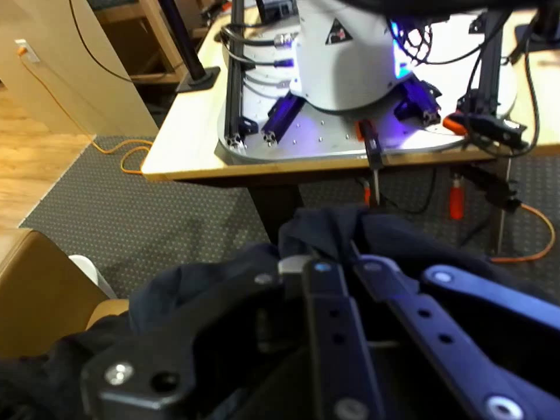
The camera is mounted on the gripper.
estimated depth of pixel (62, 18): 1.58 metres
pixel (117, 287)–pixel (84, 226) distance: 0.40 metres
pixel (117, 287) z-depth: 1.40 metres
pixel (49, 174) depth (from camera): 1.98 metres
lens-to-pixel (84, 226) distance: 1.65 metres
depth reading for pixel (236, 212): 1.51 metres
